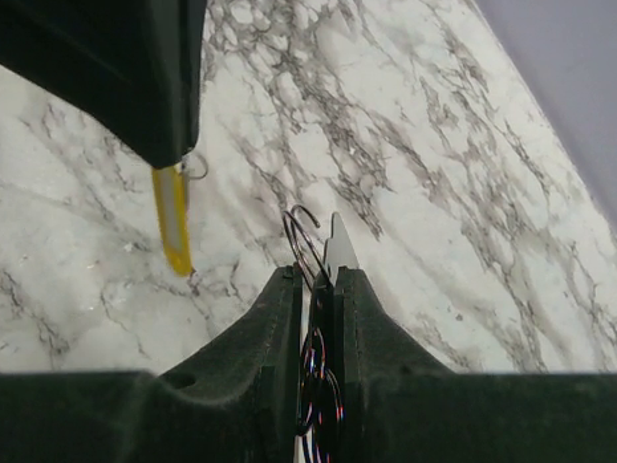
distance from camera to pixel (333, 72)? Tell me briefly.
20.7 inches from the camera.

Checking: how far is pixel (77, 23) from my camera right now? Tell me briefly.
Estimated at 5.2 inches.

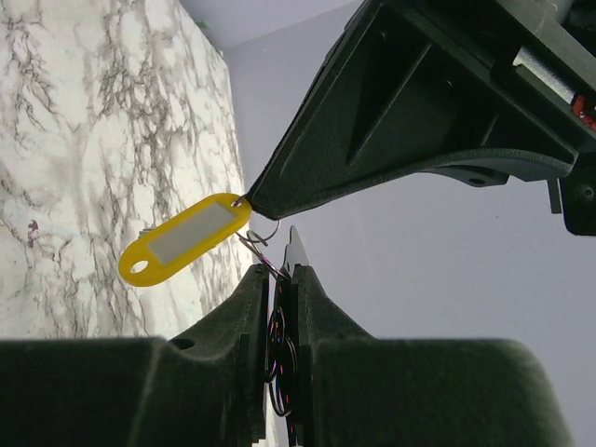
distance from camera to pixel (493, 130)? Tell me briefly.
5.4 inches from the camera.

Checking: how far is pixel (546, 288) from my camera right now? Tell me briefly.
Estimated at 25.0 inches.

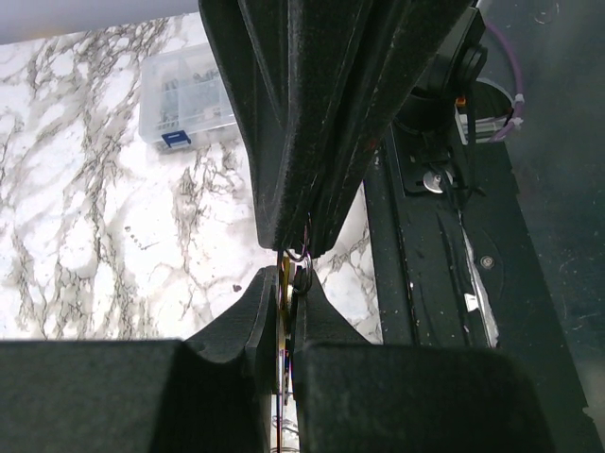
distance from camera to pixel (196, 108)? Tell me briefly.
17.4 inches from the camera.

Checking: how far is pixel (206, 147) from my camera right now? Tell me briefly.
Estimated at 18.1 inches.

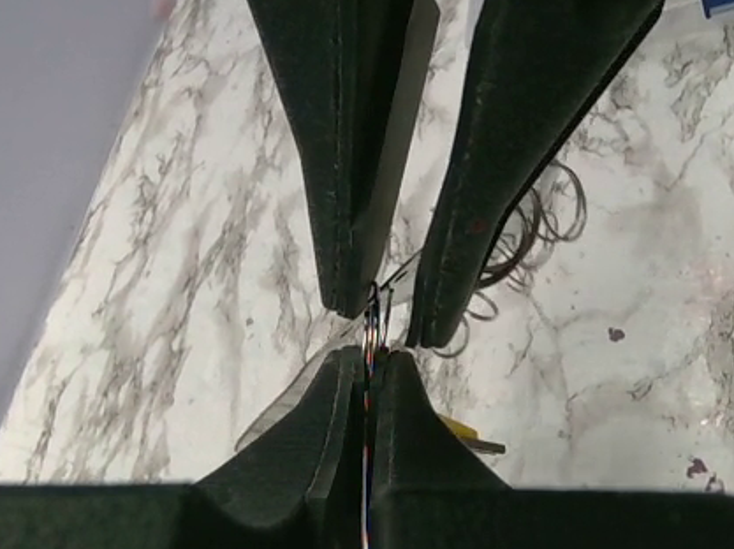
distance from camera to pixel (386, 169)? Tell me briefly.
5.1 inches from the camera.

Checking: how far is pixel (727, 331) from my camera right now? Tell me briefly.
Estimated at 13.0 inches.

